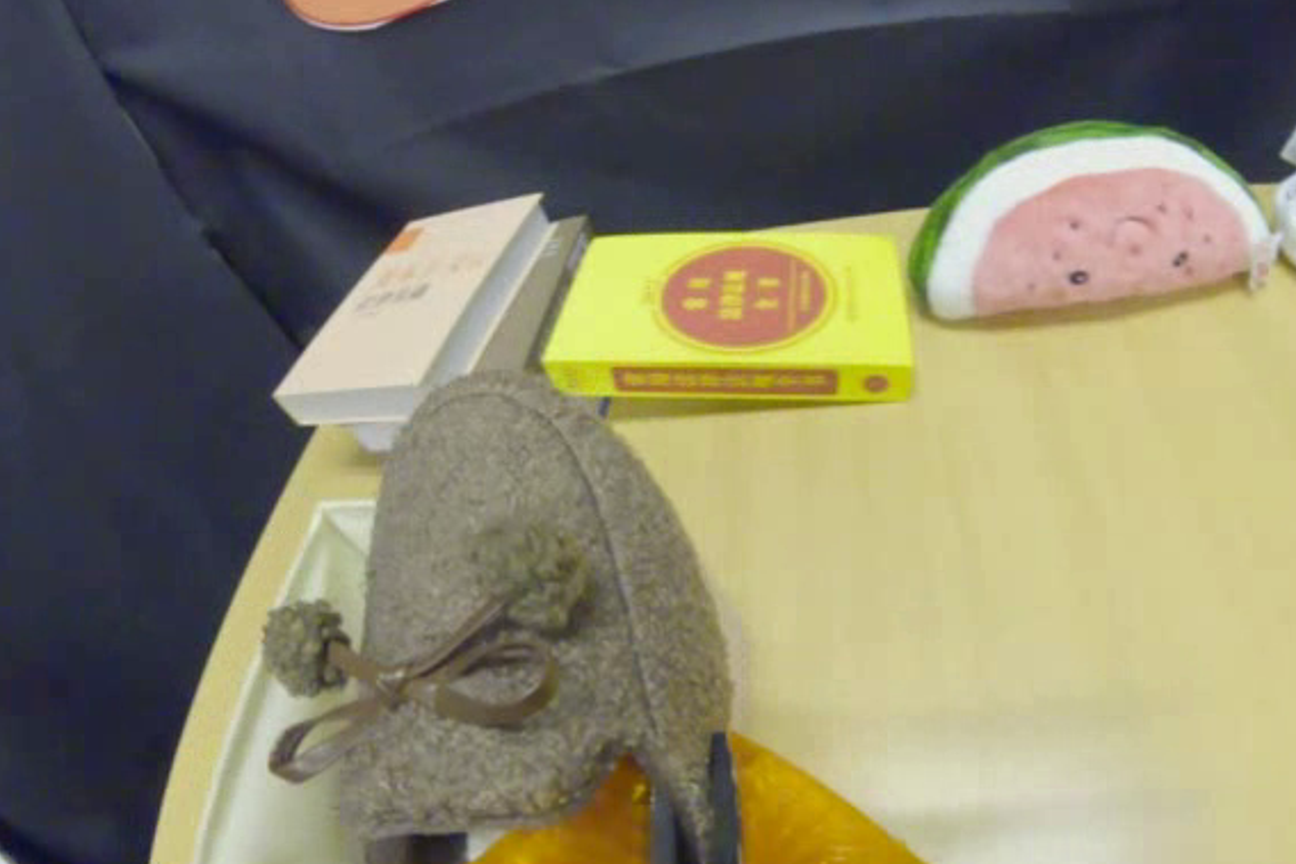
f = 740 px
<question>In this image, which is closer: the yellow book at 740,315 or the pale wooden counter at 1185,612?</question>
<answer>the pale wooden counter</answer>
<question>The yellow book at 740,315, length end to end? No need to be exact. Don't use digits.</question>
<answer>twenty-seven centimetres</answer>
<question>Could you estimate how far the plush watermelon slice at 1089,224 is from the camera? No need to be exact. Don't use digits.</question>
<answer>forty-nine centimetres</answer>
